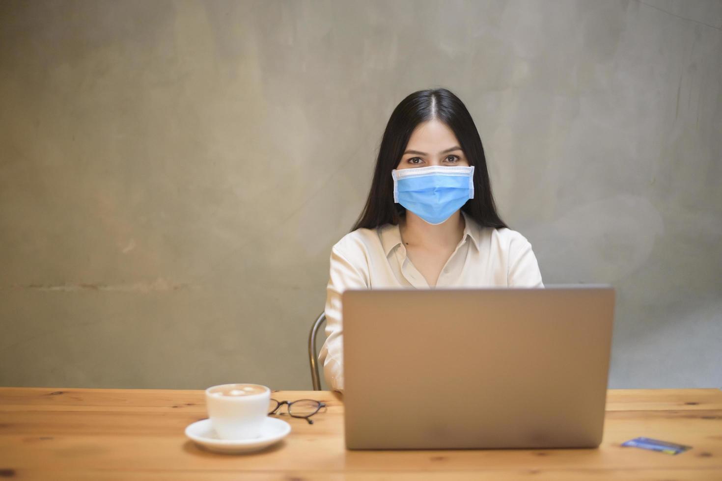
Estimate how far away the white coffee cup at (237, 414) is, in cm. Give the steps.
Opposite edges: (206, 404), (270, 404)
Real size ≈ 9.7 cm
Apparent size = 270 - 206 = 64 px
Focal length ≈ 640 px
Distance = focal length * real size / apparent size = 640 * 9.7 / 64 = 97.0 cm
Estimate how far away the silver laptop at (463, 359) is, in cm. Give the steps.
Opposite edges: (342, 364), (610, 363)
Real size ≈ 38.2 cm
Apparent size = sqrt((610 - 342)^2 + (364 - 363)^2) = 268 px
Distance = focal length * real size / apparent size = 640 * 38.2 / 268 = 91.2 cm
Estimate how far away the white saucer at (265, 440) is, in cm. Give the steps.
Opposite edges: (184, 434), (291, 430)
Real size ≈ 16.4 cm
Apparent size = sqrt((291 - 184)^2 + (434 - 430)^2) = 107 px
Distance = focal length * real size / apparent size = 640 * 16.4 / 107 = 98.1 cm
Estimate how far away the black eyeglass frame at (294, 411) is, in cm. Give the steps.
Opposite edges: (271, 399), (321, 409)
Real size ≈ 10.0 cm
Apparent size = sqrt((321 - 271)^2 + (409 - 399)^2) = 51 px
Distance = focal length * real size / apparent size = 640 * 10.0 / 51 = 125.5 cm
